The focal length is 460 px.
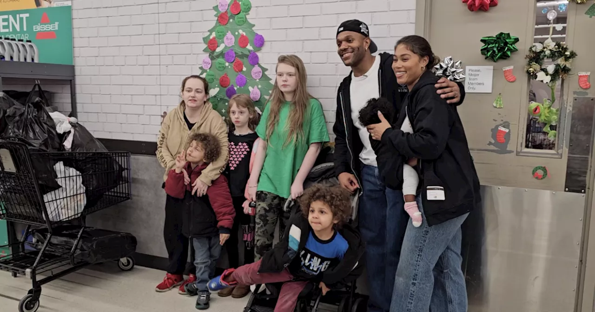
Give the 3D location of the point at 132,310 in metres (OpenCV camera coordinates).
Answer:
(-1.12, 1.05, 3.14)

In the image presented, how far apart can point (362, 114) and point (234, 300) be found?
175 centimetres

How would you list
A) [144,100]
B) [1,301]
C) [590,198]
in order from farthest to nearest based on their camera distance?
[144,100] > [1,301] > [590,198]

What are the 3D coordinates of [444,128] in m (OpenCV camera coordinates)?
(0.68, -0.13, 2.15)

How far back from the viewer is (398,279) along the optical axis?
7.91 ft

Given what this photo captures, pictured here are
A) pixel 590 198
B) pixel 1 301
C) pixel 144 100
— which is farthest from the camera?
pixel 144 100

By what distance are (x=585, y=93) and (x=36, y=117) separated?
3.59 metres

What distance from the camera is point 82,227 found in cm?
345

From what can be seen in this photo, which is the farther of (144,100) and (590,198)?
(144,100)

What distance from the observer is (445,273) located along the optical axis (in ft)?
8.18

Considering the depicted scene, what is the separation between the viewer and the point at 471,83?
9.39ft

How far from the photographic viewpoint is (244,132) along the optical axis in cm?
334

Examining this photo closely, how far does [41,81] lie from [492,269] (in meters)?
4.12

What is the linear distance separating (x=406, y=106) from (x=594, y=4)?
1.28 meters

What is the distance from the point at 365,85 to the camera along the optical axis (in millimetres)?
2770

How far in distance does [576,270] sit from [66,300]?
3322 mm

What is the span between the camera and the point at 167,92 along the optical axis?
3809 millimetres

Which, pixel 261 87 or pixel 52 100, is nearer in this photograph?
pixel 261 87

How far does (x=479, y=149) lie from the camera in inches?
114

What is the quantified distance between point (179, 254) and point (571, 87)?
2.84 m

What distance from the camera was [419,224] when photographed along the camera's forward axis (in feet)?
7.41

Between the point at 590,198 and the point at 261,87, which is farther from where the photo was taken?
the point at 261,87

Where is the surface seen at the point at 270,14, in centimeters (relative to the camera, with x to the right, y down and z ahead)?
(-20, -102, 335)
